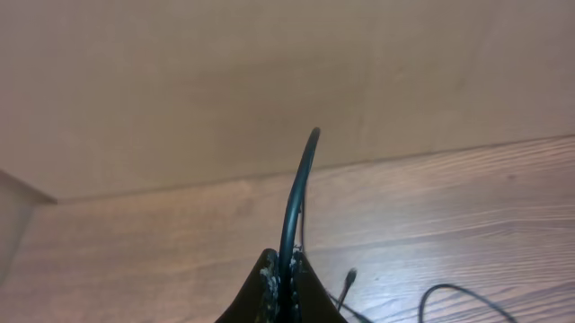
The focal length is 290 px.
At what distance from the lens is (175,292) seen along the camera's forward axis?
0.515 m

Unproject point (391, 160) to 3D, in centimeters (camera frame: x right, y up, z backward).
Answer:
(21.0, 0.4, -59.6)

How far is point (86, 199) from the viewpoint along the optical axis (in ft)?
2.106

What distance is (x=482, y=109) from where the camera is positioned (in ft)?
1.600

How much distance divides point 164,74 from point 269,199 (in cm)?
30.5

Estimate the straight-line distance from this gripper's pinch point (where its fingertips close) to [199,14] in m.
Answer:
0.316

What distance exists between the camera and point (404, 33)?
14.12 inches

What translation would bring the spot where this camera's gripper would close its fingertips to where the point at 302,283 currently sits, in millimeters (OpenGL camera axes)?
(4, 5, 26)

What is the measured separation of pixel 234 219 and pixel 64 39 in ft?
1.248

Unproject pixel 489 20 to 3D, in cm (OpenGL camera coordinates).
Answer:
(24.3, 17.3, -35.0)

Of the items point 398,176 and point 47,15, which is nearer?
point 47,15

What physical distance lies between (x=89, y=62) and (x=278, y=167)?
35.2 centimetres

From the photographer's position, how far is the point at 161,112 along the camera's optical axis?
442 mm

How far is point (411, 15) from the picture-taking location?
13.34 inches

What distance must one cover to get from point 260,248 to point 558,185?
55.4cm

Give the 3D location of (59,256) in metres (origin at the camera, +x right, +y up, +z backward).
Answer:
(-0.459, -0.188, -0.579)

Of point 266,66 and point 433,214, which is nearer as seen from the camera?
point 266,66

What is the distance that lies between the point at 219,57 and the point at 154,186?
1.206 feet

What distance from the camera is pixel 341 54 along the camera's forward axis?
1.237 ft

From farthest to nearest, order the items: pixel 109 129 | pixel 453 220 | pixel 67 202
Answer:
pixel 67 202, pixel 453 220, pixel 109 129

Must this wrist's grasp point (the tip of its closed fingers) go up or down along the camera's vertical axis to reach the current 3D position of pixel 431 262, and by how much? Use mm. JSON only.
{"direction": "down", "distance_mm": 135}

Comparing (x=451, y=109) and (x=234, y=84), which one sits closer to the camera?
(x=234, y=84)

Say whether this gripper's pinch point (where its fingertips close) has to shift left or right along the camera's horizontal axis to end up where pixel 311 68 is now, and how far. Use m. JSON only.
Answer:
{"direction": "right", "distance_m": 0.032}

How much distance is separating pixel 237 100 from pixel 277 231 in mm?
257

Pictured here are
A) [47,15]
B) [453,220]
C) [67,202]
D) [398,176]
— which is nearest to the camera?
[47,15]

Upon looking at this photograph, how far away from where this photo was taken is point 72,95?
403mm

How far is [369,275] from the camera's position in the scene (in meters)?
0.489
